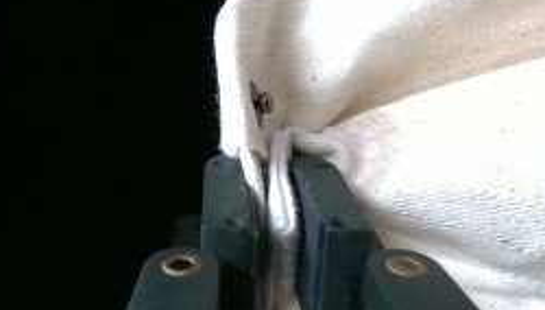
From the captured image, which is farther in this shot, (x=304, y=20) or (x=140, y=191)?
(x=140, y=191)

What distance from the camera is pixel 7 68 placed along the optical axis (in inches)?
38.35

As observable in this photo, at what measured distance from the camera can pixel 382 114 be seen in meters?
0.149

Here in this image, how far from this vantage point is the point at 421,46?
147mm

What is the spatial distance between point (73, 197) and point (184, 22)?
0.511 meters

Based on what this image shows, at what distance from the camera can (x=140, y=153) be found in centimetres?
116.6

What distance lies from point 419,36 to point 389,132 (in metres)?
0.029

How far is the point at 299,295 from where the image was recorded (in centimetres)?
9.2

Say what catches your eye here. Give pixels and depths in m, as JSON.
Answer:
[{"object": "white cap", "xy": [504, 97], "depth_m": 0.148}]

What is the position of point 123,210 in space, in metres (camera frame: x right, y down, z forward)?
(-0.377, 0.140, 1.164)

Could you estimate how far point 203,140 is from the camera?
49.29 inches

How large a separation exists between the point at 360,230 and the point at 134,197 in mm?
1157

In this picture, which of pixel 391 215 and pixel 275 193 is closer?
pixel 275 193

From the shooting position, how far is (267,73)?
0.117 meters

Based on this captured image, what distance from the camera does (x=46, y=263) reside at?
107.9 centimetres

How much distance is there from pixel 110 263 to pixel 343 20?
1165 millimetres

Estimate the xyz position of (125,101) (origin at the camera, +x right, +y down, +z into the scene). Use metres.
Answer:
(-0.359, -0.130, 1.128)

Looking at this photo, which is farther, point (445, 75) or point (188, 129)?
point (188, 129)
